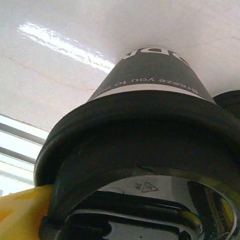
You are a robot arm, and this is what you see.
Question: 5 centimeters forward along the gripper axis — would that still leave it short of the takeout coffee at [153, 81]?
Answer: no

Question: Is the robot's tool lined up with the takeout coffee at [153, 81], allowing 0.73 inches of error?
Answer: no

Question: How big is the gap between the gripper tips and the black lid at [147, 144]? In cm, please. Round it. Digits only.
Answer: 3

